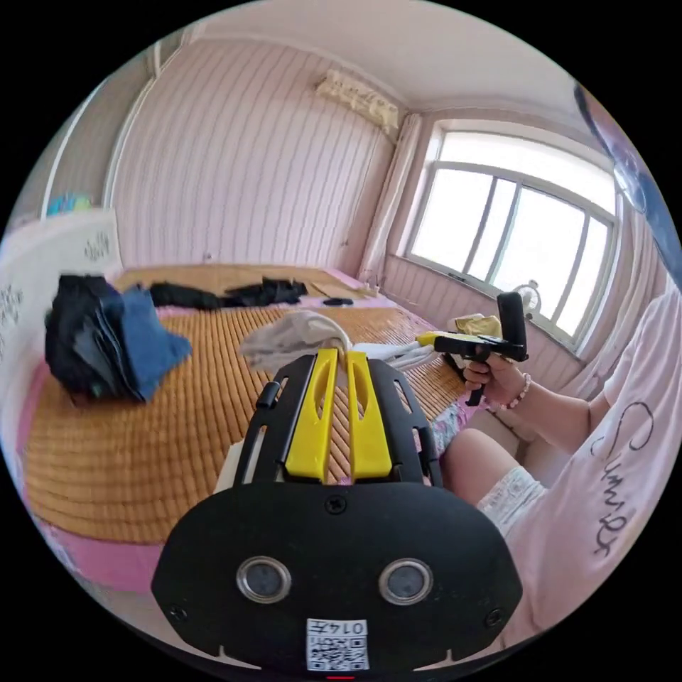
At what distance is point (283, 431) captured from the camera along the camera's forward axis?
7.1 centimetres

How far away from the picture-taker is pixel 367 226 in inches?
96.82

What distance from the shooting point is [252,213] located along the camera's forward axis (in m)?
1.638

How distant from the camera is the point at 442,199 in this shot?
6.647 ft

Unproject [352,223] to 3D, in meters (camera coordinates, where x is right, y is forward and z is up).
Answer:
(0.100, 2.335, 1.647)

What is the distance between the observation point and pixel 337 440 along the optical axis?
1.670 feet

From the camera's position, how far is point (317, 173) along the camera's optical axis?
169.3cm

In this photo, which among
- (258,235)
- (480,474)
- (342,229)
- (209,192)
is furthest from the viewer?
(342,229)

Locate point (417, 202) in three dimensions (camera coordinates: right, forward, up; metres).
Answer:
(0.976, 2.158, 1.953)

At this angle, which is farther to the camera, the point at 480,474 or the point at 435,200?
the point at 435,200

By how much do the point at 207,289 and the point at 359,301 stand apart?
1.196m

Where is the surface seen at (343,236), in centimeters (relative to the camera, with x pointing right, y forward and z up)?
(-1.1, 238.7, 146.4)

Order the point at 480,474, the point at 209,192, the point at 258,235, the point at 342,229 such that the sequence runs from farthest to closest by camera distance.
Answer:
the point at 342,229 → the point at 258,235 → the point at 209,192 → the point at 480,474

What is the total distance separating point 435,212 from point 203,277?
2.806 m

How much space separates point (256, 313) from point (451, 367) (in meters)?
1.175

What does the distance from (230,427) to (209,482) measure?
16.0cm

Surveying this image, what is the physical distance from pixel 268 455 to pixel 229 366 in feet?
2.272

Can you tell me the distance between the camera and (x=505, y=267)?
1.812m

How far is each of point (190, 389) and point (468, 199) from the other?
10.243ft

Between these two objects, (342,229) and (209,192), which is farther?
(342,229)

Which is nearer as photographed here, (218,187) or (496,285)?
(218,187)

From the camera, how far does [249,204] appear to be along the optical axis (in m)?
1.560

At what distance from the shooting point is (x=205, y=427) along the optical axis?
0.430 metres
